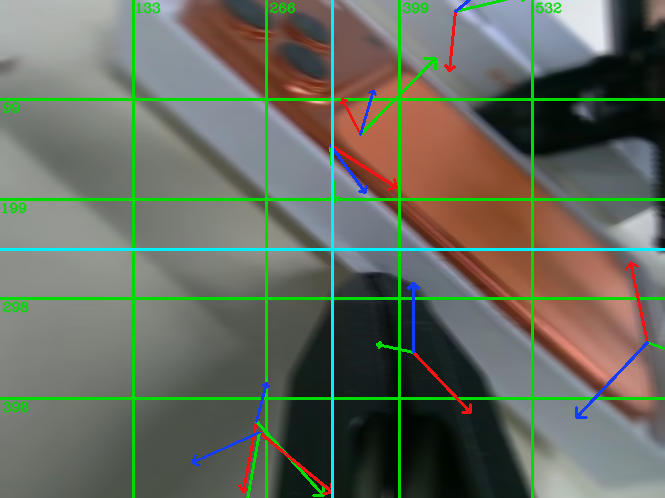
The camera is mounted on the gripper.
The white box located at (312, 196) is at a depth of 10 centimetres.
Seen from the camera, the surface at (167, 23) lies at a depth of 9 centimetres.
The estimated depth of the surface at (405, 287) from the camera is 8 centimetres.
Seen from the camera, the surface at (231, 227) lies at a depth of 11 centimetres.
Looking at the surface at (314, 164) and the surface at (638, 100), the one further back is the surface at (638, 100).
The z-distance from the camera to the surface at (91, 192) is 10 centimetres.
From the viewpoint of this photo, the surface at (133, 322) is 9 centimetres away.
